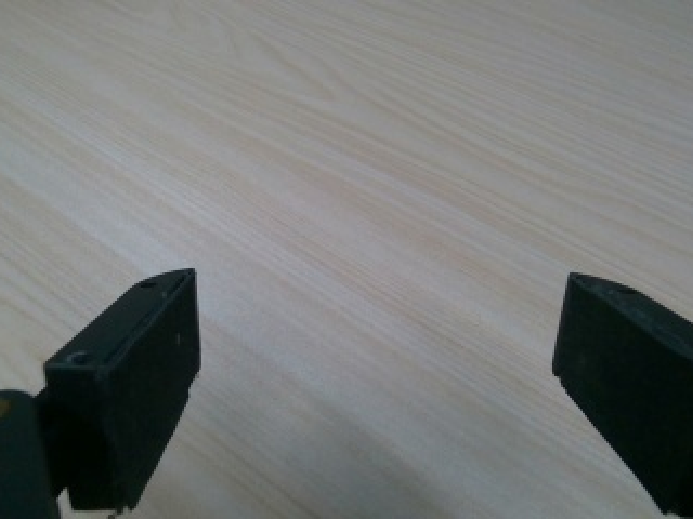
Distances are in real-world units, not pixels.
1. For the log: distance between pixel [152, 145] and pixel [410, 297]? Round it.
5 inches
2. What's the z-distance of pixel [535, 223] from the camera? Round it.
8 inches
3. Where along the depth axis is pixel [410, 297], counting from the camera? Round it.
7 inches
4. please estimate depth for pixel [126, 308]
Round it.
3 inches
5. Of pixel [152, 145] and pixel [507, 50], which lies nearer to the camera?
pixel [152, 145]
